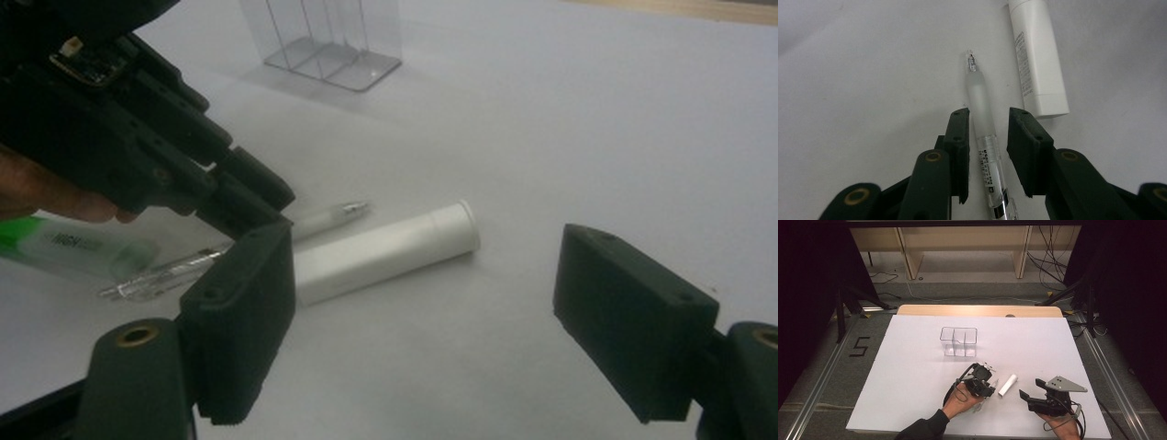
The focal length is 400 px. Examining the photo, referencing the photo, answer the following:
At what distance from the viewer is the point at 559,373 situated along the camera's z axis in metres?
0.160

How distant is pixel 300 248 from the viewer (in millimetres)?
220

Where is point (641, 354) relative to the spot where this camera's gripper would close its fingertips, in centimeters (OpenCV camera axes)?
(3.7, 1.8, -4.1)

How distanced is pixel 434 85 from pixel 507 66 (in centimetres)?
6.2

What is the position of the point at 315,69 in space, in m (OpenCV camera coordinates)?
(-0.061, -0.126, 0.330)

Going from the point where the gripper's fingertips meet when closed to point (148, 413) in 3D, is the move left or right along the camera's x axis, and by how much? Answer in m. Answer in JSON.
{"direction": "left", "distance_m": 0.038}

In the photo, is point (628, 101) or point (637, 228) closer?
point (637, 228)

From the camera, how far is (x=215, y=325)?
0.064 m

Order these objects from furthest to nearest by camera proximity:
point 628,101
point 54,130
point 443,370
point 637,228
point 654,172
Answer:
1. point 628,101
2. point 654,172
3. point 637,228
4. point 443,370
5. point 54,130

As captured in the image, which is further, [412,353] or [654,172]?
[654,172]

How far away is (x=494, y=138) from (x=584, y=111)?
6.7 cm

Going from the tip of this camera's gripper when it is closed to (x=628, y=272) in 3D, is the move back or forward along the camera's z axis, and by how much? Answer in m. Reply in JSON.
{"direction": "back", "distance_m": 0.038}

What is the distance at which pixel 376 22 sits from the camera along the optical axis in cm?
29.7

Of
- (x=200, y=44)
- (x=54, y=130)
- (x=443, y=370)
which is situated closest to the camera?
(x=54, y=130)

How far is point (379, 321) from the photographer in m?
0.185

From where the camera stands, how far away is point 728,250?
0.187 metres

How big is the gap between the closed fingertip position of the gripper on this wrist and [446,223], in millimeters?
77

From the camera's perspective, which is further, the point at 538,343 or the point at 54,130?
the point at 538,343

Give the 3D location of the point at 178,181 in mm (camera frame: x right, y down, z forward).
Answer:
(-84, -16, 159)

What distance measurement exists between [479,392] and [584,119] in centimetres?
19.5

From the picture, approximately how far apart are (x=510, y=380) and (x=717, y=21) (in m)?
0.358

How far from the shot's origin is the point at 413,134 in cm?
27.4

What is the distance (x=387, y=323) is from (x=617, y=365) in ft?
0.382

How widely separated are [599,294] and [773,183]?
0.207 m

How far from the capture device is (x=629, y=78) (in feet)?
0.944

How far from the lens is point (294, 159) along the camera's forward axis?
273 mm

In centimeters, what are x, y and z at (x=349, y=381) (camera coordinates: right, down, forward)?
(-1.6, 6.8, 16.8)
